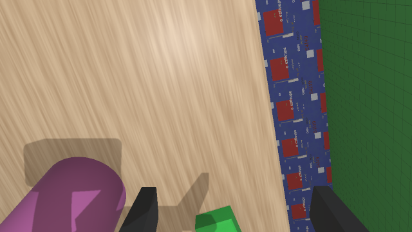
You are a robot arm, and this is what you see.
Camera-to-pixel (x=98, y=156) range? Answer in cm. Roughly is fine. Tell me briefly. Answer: Looking through the camera, pixel (x=98, y=156) is about 23 cm away.
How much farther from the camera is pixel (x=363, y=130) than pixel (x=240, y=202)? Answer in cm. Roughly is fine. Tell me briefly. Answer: The range offset of pixel (x=363, y=130) beyond pixel (x=240, y=202) is 65 cm.
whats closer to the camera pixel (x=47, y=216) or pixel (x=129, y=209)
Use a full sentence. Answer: Comparing how far pixel (x=47, y=216) and pixel (x=129, y=209) are from the camera, the nearer is pixel (x=47, y=216).
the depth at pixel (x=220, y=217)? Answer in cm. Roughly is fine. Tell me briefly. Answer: Measured from the camera, pixel (x=220, y=217) is 24 cm away.
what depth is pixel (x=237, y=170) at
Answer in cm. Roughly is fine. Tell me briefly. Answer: The camera's distance to pixel (x=237, y=170) comes out to 23 cm.
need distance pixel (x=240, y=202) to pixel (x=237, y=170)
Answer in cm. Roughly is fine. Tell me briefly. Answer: The 3D distance between pixel (x=240, y=202) and pixel (x=237, y=170) comes to 3 cm.
